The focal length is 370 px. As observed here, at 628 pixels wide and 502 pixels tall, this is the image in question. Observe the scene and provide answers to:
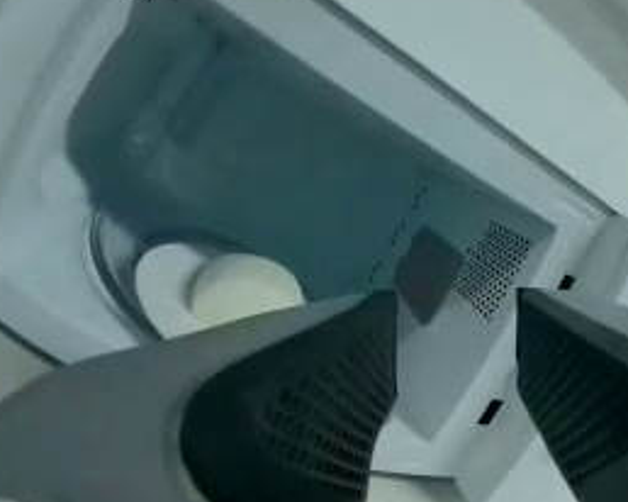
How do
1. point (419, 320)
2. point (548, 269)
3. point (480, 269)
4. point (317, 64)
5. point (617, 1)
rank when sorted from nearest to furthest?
point (317, 64) < point (548, 269) < point (480, 269) < point (419, 320) < point (617, 1)

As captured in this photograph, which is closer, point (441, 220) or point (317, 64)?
point (317, 64)

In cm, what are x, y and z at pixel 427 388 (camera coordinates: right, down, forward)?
(7.6, 10.5, 27.5)

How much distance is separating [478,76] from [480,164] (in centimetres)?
40.0

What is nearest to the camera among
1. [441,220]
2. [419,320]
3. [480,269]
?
[480,269]

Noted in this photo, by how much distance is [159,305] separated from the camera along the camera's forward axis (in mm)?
243

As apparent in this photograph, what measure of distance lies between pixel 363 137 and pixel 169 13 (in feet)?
0.893

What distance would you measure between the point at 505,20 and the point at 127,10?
54.9cm

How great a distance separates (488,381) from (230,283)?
0.599ft

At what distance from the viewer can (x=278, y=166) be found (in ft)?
1.458

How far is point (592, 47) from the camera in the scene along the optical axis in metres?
0.467

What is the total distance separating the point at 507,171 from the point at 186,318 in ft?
0.704

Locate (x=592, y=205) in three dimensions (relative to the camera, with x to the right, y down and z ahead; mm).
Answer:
(185, -19, 203)

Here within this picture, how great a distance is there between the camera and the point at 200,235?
0.406 meters

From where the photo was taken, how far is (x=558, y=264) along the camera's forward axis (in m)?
0.217

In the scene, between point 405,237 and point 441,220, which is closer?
point 441,220

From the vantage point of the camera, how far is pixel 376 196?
0.458 metres

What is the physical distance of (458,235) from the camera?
32.0 centimetres

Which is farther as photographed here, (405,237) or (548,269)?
(405,237)

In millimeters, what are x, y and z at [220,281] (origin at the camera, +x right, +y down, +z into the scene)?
(-61, 21, 264)

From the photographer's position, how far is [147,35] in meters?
0.223

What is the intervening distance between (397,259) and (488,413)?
20.0 cm

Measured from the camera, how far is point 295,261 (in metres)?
0.467
